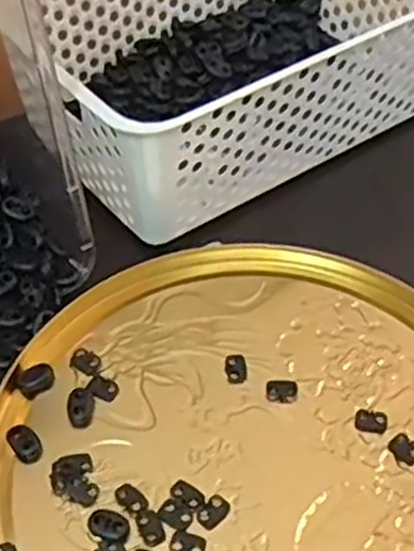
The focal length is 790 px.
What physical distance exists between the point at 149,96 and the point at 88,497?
336 millimetres

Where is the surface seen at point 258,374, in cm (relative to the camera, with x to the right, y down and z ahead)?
(3.1, 5.9, 46.5)

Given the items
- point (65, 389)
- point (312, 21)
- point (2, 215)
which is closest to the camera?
point (65, 389)

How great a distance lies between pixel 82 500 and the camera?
1.344ft

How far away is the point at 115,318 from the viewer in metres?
0.490

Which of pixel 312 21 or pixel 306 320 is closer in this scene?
pixel 306 320

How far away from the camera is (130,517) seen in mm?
404

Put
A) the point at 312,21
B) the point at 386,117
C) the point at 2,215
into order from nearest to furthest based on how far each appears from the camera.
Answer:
the point at 2,215 → the point at 386,117 → the point at 312,21

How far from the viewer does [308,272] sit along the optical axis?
1.693 ft

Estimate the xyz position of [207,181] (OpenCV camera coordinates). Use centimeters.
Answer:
(0.0, -6.0, 51.8)

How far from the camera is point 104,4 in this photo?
0.621m

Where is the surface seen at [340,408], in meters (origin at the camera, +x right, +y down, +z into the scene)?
(0.077, 0.077, 0.450)

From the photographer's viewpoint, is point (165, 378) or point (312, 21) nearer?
point (165, 378)

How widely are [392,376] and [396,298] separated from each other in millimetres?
57

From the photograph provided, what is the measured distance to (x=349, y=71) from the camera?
536 millimetres

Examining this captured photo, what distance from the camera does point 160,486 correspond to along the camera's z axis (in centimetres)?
41.6

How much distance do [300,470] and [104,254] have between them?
203 millimetres

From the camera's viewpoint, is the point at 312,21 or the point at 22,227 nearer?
the point at 22,227

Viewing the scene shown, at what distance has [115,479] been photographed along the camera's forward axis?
41.8 centimetres

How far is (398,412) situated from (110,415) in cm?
16.4

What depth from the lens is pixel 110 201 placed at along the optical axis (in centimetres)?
55.5

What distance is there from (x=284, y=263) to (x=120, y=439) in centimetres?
16.5

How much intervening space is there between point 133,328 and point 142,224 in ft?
0.252
